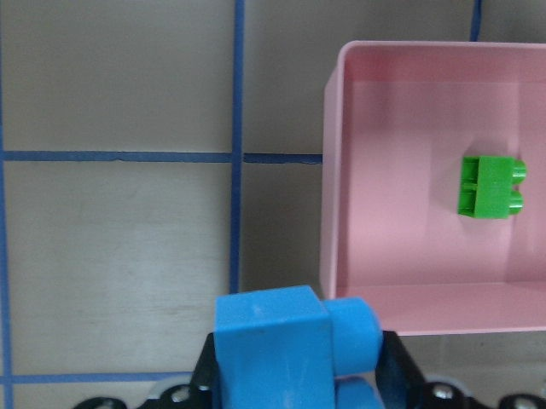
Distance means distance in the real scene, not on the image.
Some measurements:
Q1. How far is the spot at pixel column 40, row 228 located from the spot at pixel column 159, row 326?
A1. Straight line: 6.4 inches.

Q2. how far is it the spot at pixel column 58, row 111 to the spot at pixel column 352, row 309
A2. Roughly 15.0 inches.

Q3. How far is the spot at pixel column 40, row 274 from the spot at pixel column 318, row 96?
A3. Close to 13.7 inches.

Q4. Give me the range from the camera to the spot at pixel column 159, row 326.
A4. About 17.0 inches from the camera.

Q5. which is nearer, the spot at pixel column 318, row 96 or the spot at pixel column 352, row 309
A5. The spot at pixel column 352, row 309, it seems.

Q6. What's the distance from my viewpoint to the spot at pixel column 138, row 139?
A6. Looks like 16.1 inches.

Q7. How far away does the spot at pixel column 58, row 111 sit from the point where this was shot?
A7. I'd estimate 15.8 inches.

Q8. Find the depth of the spot at pixel column 40, row 228.
A8. Approximately 16.2 inches.

